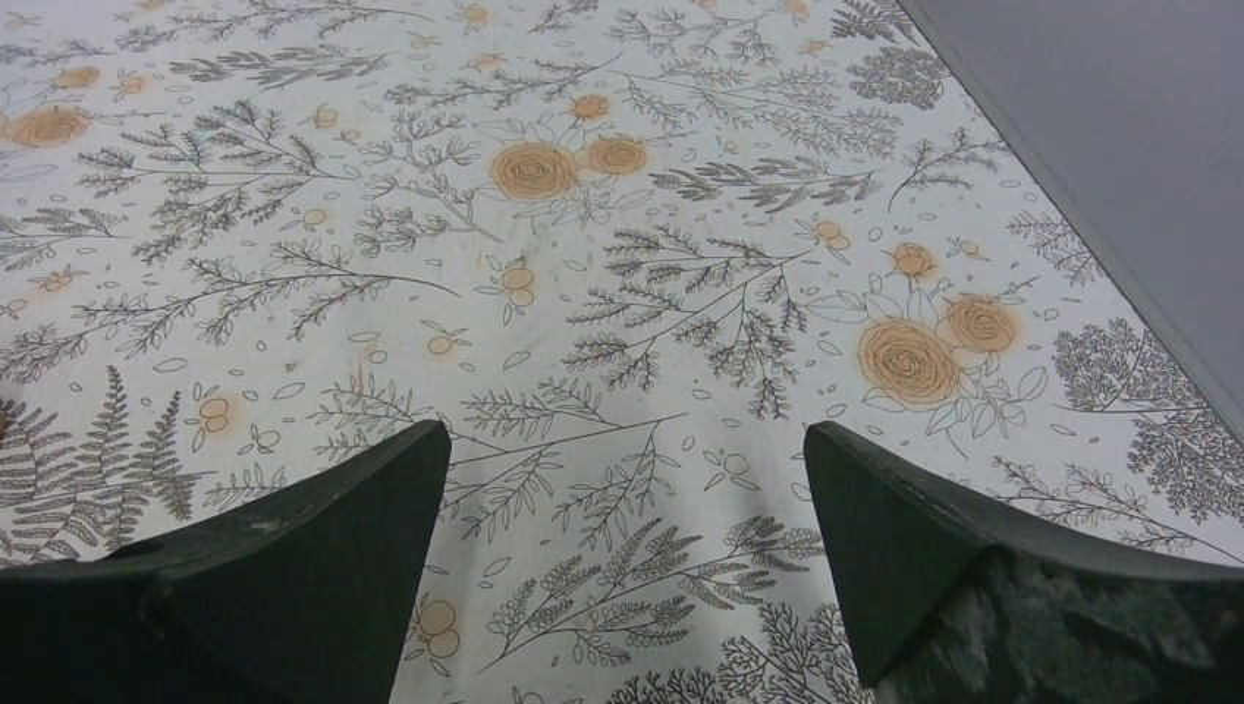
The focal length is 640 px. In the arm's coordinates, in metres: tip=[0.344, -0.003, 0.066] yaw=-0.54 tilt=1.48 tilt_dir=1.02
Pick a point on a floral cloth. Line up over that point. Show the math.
Floral cloth: at (628, 233)
Going straight down, the gripper lands at: (614, 531)
Error right in the picture: about 0.005 m
Error up in the picture: about 0.131 m
Picture right, in the arm's axes = (cos(yaw), sin(yaw)) = (cos(-0.54), sin(-0.54)) = (0.858, -0.514)
Picture up, in the arm's axes = (-sin(yaw), cos(yaw)) = (0.514, 0.858)
Move = error right * picture right + error up * picture up = 0.005 * (0.858, -0.514) + 0.131 * (0.514, 0.858) = (0.072, 0.110) m
Goal = tip + move = (0.344, -0.003) + (0.072, 0.110) = (0.416, 0.107) m
Distance to move = sqrt(0.072^2 + 0.110^2) = 0.131 m
Already lined up (within 0.02 m)? 0.131 >= 0.02, so no
